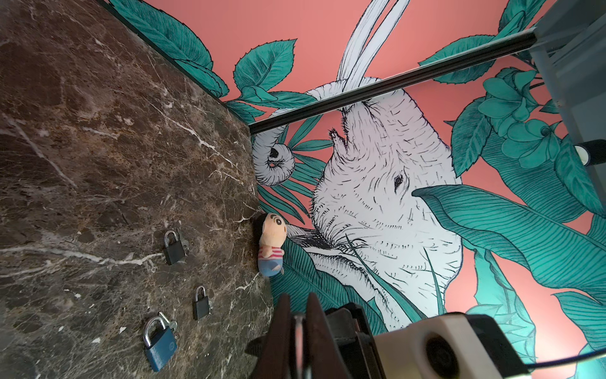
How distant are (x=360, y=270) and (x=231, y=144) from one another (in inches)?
22.06

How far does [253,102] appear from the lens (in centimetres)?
72.6

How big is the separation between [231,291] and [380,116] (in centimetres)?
69.2

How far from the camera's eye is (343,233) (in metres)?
0.732

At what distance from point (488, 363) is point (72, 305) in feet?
1.197

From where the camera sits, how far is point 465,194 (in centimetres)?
64.5

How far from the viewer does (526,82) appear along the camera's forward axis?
2.111 ft

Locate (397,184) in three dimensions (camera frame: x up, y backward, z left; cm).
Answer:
(-0.5, -70.6, -33.6)

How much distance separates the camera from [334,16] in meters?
0.489

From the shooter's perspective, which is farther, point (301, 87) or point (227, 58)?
point (301, 87)

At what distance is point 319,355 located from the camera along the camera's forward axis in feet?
0.202

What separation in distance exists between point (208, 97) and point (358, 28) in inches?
16.60

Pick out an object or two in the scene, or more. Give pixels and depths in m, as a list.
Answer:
- key [169, 323]: 0.333 m

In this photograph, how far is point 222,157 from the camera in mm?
579

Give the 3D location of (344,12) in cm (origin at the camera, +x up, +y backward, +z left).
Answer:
(36.2, -48.2, -10.8)

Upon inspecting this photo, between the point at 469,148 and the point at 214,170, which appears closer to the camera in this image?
the point at 214,170

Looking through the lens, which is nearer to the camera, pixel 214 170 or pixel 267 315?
pixel 214 170

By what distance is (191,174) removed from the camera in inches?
17.74
